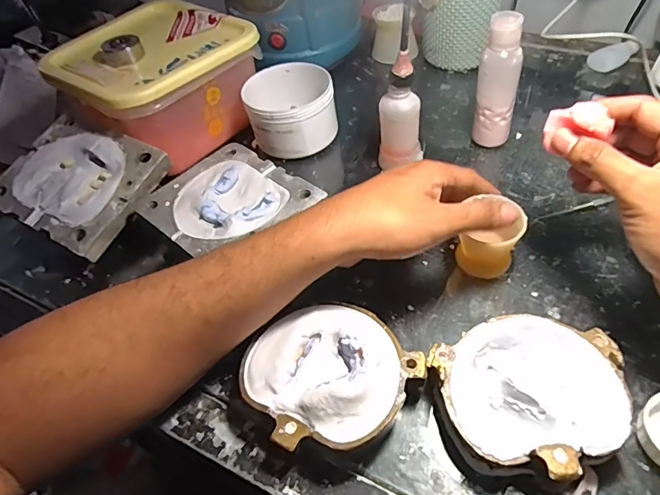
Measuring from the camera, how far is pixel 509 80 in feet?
1.344

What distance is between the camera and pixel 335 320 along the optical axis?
321 millimetres

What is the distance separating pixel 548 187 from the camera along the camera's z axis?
41.8cm

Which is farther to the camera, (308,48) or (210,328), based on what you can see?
(308,48)

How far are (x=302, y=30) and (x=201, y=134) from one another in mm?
189

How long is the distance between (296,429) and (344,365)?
0.162ft

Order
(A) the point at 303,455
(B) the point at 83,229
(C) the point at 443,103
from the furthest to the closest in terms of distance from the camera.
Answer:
(C) the point at 443,103 > (B) the point at 83,229 > (A) the point at 303,455

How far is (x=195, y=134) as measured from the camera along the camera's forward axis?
47.6 cm

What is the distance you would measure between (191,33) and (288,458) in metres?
0.434

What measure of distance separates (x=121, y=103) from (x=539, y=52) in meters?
0.497

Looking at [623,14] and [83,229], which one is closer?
[83,229]

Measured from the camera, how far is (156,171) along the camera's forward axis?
16.85 inches

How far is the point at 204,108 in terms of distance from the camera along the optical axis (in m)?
0.465

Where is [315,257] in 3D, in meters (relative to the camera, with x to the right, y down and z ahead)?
(-0.009, 0.006, 0.285)

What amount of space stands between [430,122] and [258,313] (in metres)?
0.319

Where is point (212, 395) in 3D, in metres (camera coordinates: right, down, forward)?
(-0.081, 0.103, 0.332)

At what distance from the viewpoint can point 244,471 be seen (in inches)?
11.67

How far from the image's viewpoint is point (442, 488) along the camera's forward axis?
0.273m

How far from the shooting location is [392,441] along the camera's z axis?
0.961 feet

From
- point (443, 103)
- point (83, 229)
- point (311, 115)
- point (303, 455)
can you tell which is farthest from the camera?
point (443, 103)

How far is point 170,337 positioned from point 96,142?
10.01 inches

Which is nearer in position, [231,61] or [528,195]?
[528,195]

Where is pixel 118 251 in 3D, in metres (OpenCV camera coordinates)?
(-0.199, 0.003, 0.453)
